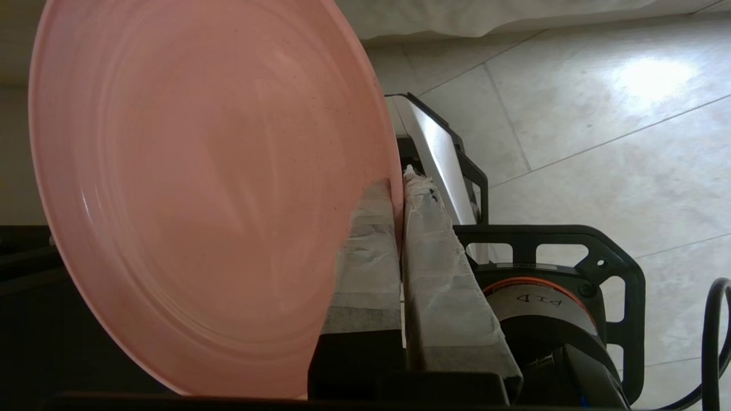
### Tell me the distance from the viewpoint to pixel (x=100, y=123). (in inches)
Roughly 7.1 in.

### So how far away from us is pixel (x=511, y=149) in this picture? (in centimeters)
Roughly 101.9 cm.

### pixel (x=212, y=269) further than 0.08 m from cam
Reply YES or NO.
YES.

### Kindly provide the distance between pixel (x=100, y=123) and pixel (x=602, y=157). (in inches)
Roughly 42.4 in.

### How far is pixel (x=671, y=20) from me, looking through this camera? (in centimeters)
Roughly 83.9 cm.

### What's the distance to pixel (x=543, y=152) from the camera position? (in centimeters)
Roughly 99.6 cm.

